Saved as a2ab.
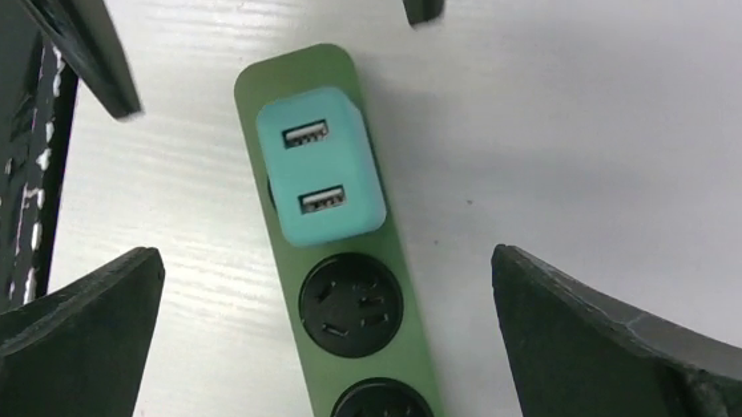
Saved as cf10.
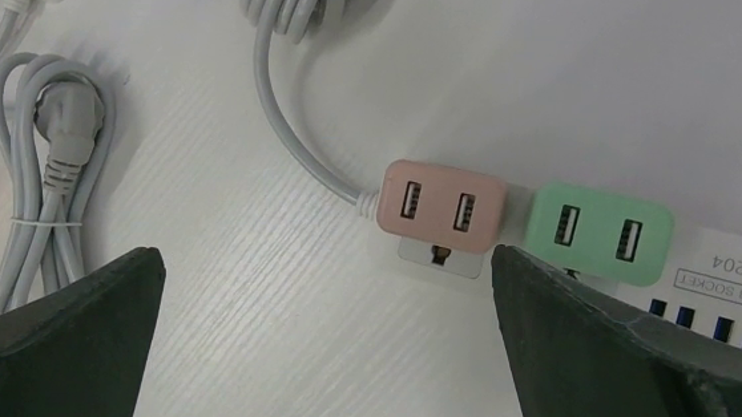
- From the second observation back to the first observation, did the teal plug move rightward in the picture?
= no
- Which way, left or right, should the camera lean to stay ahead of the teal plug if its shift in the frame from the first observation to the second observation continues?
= right
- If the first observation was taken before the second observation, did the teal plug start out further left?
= yes
